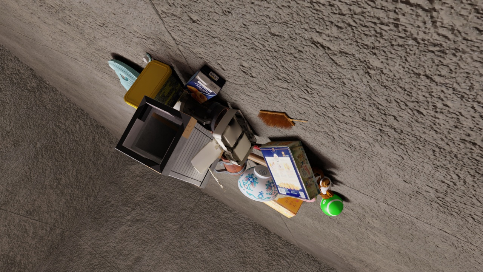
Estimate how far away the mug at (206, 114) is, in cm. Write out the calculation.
Opposite edges: (181, 94), (220, 119)
Actual size parallel to the image plane ≈ 12.0 cm
Apparent size = √((220 - 181)² + (119 - 94)²) = 46 px
Focal length ≈ 350 px
Distance from the camera = focal length · actual size / apparent size = 350 · 12.0 / 46 = 91.3 cm
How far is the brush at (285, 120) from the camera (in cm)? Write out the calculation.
Opposite edges: (258, 115), (307, 121)
Actual size parallel to the image plane ≈ 10.9 cm
Apparent size = √((307 - 258)² + (121 - 115)²) = 49 px
Distance from the camera = focal length · actual size / apparent size = 350 · 10.9 / 49 = 77.9 cm
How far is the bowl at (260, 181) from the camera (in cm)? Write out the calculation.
Opposite edges: (249, 168), (264, 201)
Actual size parallel to the image plane ≈ 12.5 cm
Apparent size = √((264 - 249)² + (201 - 168)²) = 36 px
Distance from the camera = focal length · actual size / apparent size = 350 · 12.5 / 36 = 121.5 cm
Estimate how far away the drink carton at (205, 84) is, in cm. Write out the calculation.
Opposite edges: (215, 72), (193, 97)
Actual size parallel to the image plane ≈ 7.8 cm
Apparent size = √((215 - 193)² + (97 - 72)²) = 33 px
Distance from the camera = focal length · actual size / apparent size = 350 · 7.8 / 33 = 82.7 cm
